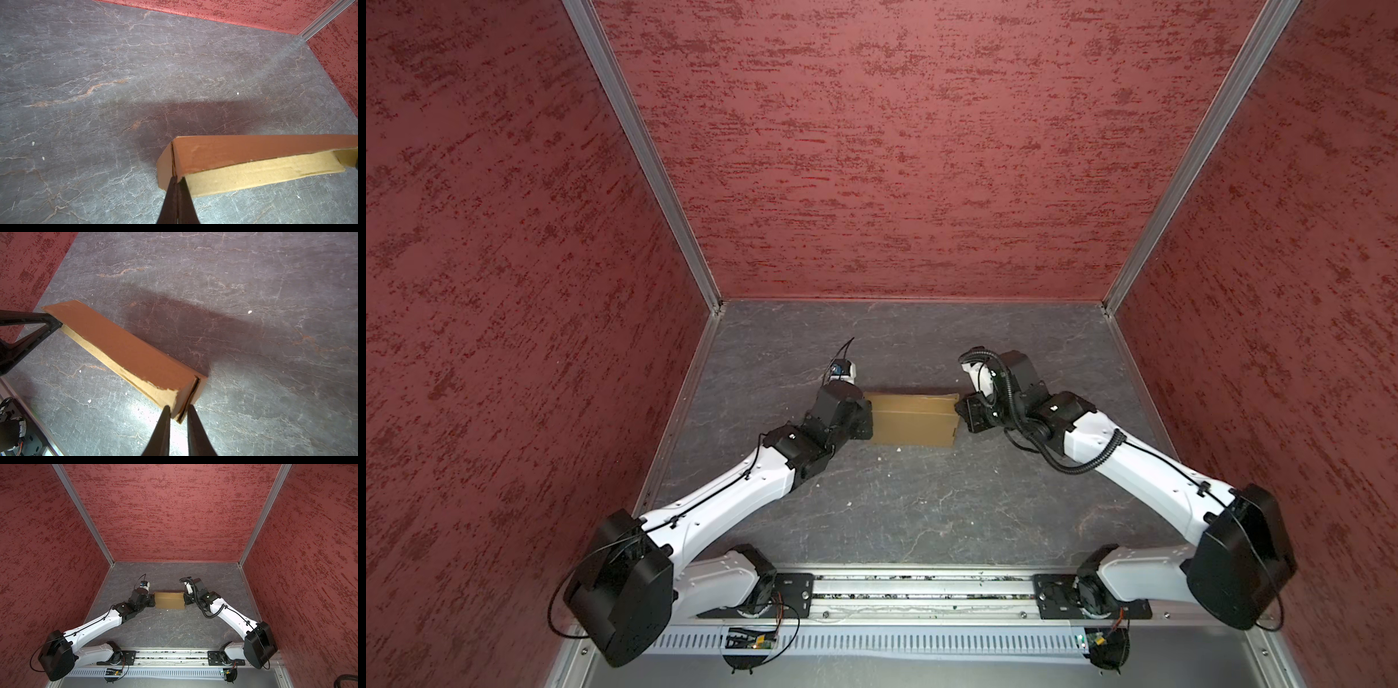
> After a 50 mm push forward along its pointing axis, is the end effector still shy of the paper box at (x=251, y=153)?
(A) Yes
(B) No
B
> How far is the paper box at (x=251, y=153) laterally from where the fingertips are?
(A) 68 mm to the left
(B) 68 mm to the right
B
